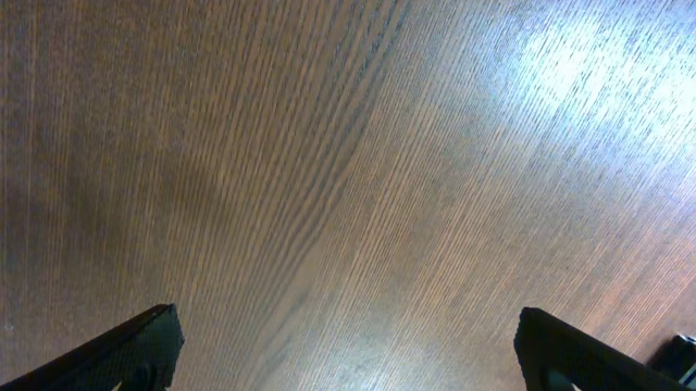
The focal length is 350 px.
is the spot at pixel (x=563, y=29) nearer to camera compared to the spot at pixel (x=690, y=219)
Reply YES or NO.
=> YES
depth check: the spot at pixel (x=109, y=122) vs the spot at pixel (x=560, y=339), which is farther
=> The spot at pixel (x=109, y=122)
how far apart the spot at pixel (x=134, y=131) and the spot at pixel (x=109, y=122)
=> About 0.01 metres
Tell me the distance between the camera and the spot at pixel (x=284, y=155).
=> About 0.18 metres
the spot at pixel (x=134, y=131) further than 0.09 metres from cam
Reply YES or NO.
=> YES
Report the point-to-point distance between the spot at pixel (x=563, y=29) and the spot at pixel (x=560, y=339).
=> About 0.16 metres
